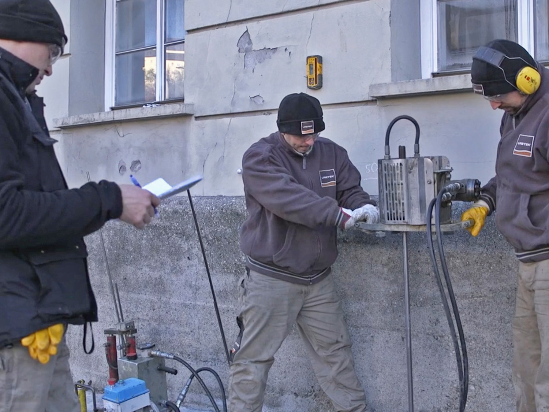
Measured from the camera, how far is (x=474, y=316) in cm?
347

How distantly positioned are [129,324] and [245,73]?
1.87 m

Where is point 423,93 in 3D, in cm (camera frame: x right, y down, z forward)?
(86, -65, 362)

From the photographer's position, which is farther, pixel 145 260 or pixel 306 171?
pixel 145 260

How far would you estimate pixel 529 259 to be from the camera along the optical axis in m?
2.83

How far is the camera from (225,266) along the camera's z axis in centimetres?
431

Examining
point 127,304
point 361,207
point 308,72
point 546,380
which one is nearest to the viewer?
point 546,380

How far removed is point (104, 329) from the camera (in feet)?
16.3

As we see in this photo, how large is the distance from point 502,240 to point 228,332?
75.6 inches

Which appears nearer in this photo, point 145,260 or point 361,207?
point 361,207

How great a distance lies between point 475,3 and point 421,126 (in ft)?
2.68

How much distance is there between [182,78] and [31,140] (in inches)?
123

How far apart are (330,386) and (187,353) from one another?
1.32 meters

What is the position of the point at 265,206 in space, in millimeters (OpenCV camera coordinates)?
(-48, 4, 3352)

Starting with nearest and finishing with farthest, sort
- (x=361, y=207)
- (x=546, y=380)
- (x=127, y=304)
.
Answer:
(x=546, y=380) < (x=361, y=207) < (x=127, y=304)

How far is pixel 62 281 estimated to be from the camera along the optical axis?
2.13 metres

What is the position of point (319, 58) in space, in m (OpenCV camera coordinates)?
(0.29, -0.94, 4.02)

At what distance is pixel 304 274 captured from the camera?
3.47 metres

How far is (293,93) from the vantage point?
13.4ft

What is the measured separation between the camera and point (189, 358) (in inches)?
178

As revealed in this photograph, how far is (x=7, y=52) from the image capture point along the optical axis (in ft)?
6.91

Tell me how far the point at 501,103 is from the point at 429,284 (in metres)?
1.19

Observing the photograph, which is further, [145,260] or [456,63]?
[145,260]
